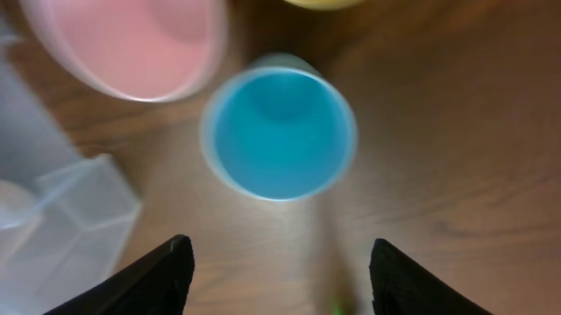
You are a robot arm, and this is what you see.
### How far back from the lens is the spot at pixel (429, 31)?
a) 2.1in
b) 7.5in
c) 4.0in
b

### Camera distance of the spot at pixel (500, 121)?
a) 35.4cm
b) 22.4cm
b

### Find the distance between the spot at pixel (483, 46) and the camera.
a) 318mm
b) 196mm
b

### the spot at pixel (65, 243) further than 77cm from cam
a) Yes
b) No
b

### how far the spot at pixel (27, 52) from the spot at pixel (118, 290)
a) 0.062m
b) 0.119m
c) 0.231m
c

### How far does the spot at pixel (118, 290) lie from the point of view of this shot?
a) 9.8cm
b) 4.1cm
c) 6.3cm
c

